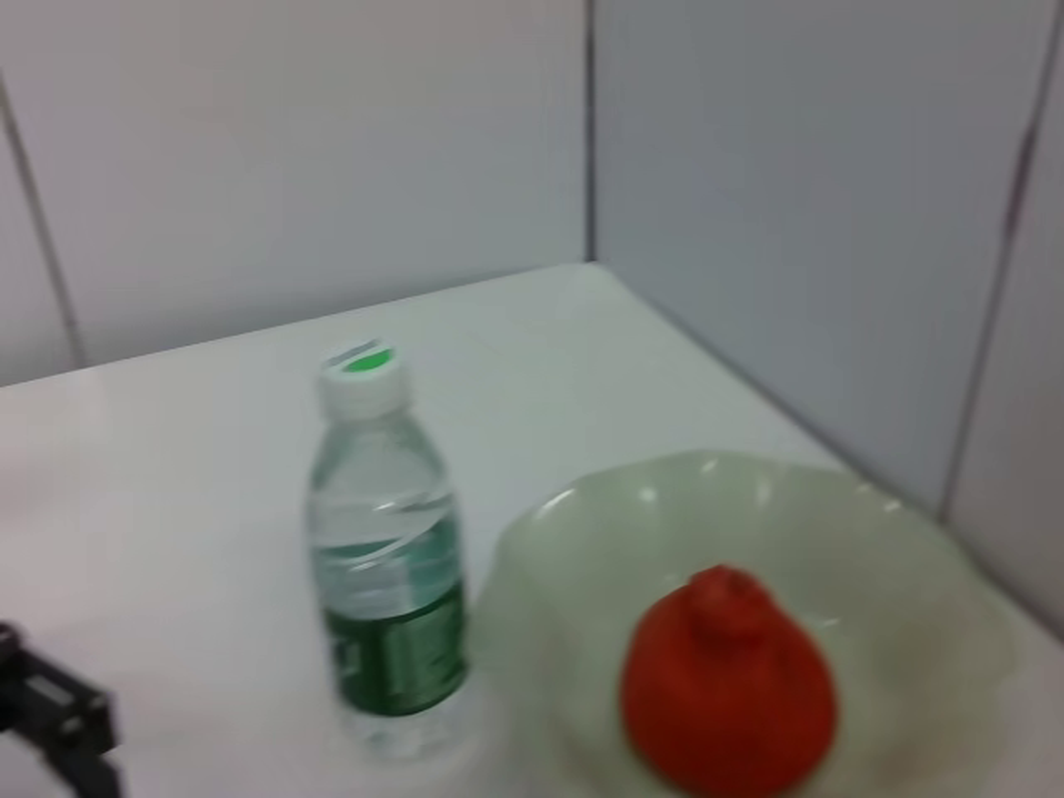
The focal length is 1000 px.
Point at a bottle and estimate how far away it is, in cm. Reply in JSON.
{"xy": [383, 519], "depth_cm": 36.3}
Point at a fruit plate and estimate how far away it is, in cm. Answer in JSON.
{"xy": [906, 624], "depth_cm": 43.5}
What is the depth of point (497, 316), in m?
0.762
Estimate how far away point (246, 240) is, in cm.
74.9
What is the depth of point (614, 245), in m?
0.804
